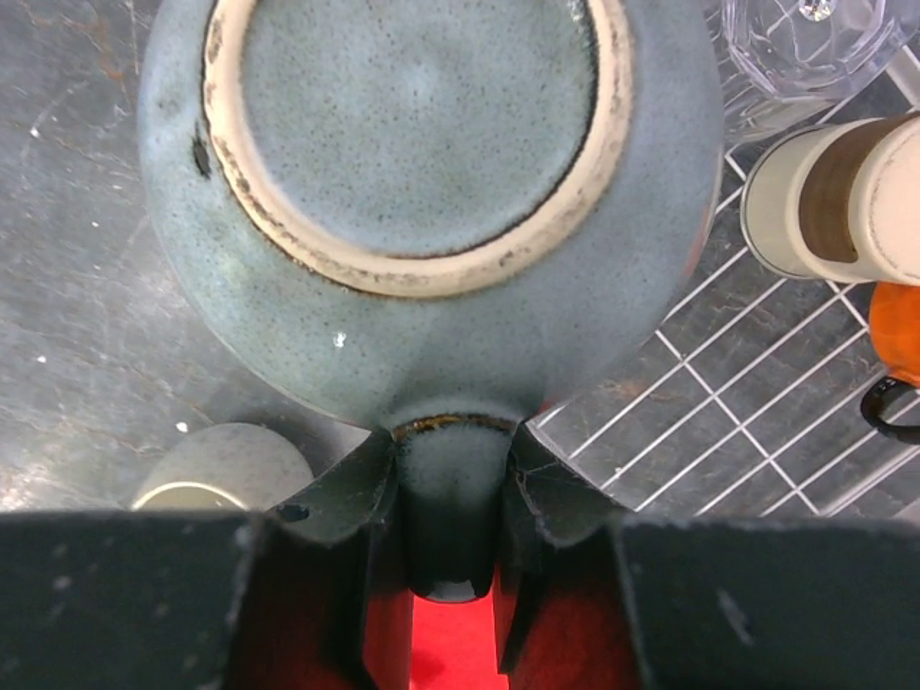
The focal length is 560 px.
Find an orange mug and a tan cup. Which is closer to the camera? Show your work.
Orange mug: pixel (896, 302), depth ≈ 28.1 cm
Tan cup: pixel (831, 194), depth ≈ 22.2 cm
Comparison: 22.2 < 28.1
Closer: tan cup
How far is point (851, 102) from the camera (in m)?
0.32
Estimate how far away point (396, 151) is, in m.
0.07
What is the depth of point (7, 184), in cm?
33.5
